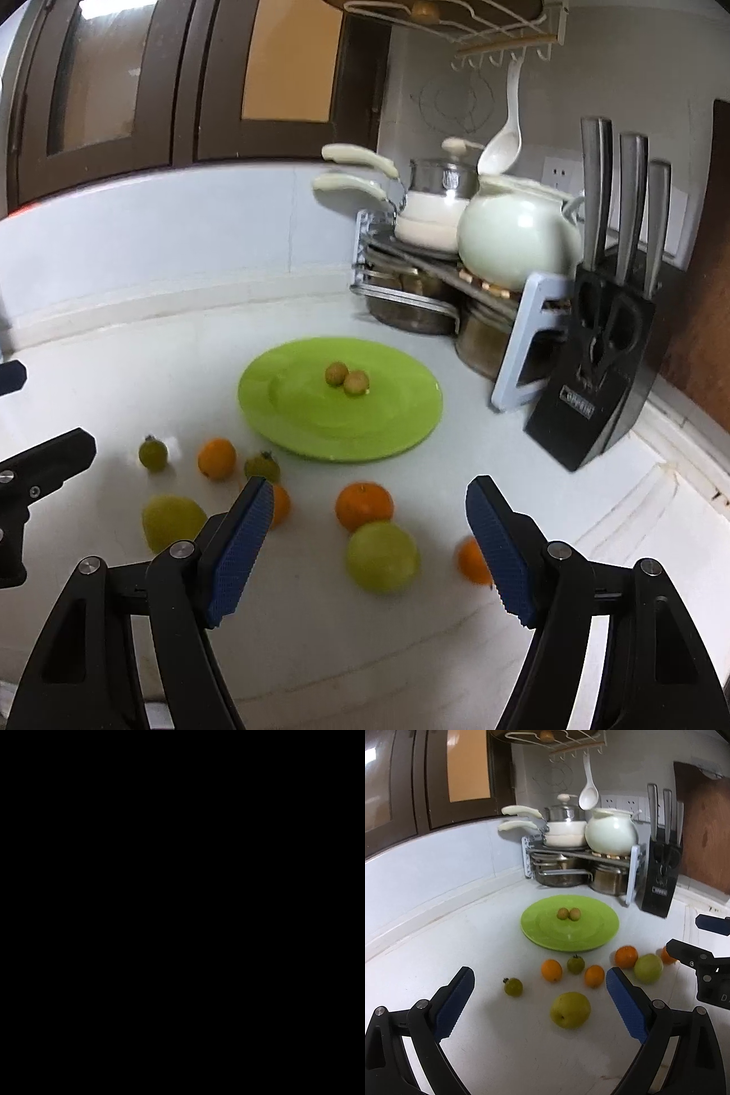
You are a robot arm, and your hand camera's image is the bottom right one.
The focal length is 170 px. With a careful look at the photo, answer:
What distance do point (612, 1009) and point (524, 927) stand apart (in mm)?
231

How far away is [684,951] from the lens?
0.377 ft

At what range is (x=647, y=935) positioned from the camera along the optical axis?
0.34 m

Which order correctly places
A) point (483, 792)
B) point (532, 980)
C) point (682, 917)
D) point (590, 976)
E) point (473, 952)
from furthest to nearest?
point (483, 792) → point (682, 917) → point (473, 952) → point (532, 980) → point (590, 976)

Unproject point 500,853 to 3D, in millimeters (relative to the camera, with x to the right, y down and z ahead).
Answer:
(-163, -207, 559)

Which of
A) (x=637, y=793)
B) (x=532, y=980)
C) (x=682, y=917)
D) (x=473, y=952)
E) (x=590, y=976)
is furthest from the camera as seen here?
(x=637, y=793)

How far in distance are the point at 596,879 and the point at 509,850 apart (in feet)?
1.05

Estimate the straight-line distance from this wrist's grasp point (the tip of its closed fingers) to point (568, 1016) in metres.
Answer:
0.09

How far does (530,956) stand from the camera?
12.20 inches

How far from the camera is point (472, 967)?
0.29 metres

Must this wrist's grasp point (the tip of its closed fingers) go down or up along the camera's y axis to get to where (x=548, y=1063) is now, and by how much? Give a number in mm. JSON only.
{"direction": "down", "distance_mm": 136}

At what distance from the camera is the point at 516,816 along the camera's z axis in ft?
1.90

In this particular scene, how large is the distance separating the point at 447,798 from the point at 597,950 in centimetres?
61.0

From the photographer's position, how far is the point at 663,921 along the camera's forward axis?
378 mm

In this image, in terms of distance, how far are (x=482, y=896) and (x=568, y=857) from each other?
0.30 metres

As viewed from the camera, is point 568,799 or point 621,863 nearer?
point 621,863

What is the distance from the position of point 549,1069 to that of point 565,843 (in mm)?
542

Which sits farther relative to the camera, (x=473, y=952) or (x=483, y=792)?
(x=483, y=792)

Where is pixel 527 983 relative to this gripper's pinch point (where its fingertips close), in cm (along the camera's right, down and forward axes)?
(-2.6, 7.2, 12.8)

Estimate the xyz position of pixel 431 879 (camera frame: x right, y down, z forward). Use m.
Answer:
(-0.330, -0.100, 0.406)

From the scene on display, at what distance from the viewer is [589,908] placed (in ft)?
1.42

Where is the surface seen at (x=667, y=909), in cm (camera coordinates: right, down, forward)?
(31.5, -1.2, 37.2)

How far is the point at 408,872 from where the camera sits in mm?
346

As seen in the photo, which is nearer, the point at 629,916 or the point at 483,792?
the point at 629,916

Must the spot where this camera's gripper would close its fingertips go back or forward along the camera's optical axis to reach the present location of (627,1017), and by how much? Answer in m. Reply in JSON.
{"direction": "back", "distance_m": 0.058}

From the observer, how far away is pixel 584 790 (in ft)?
1.48

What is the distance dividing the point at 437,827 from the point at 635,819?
649 millimetres
